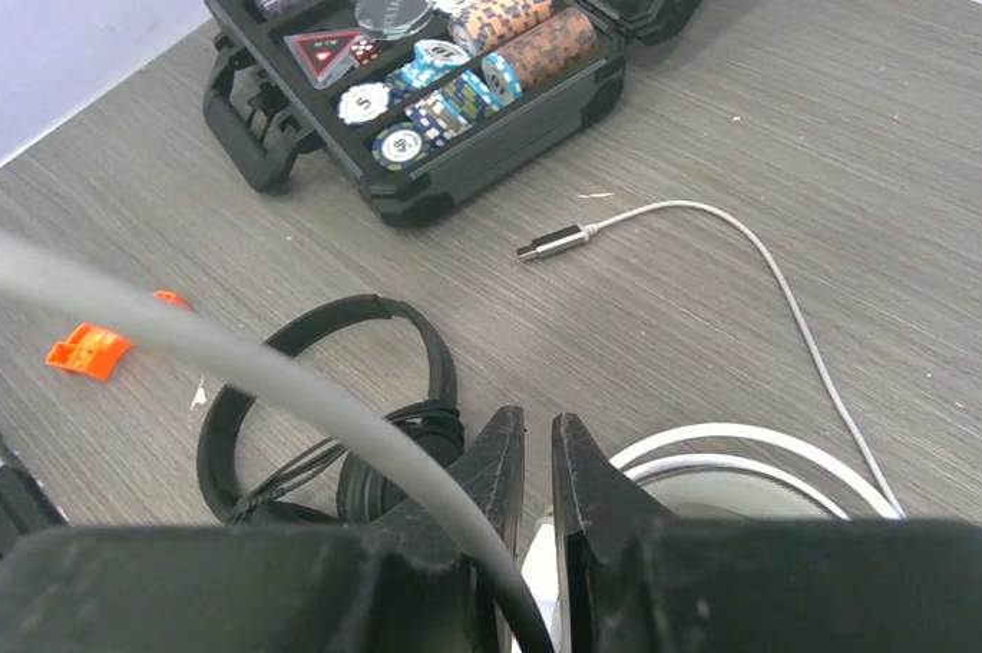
Which is the shorter reach from the fingertips, the slim black on-ear headphones at x=430, y=423 or the black foam-lined poker-chip case at x=274, y=128?

the slim black on-ear headphones

